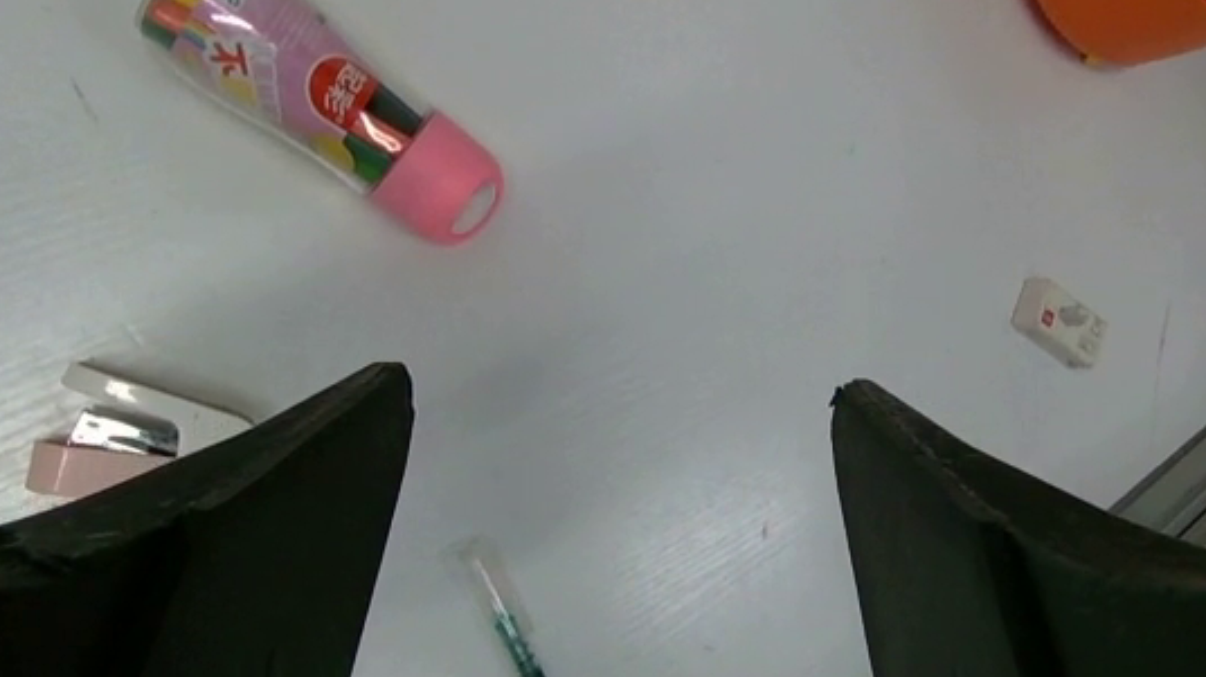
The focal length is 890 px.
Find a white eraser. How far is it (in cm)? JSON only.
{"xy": [1049, 313], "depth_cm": 49.0}
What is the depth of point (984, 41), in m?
0.504
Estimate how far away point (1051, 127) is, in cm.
52.4
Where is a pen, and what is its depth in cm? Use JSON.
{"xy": [484, 567], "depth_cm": 35.4}
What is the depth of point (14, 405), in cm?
28.8
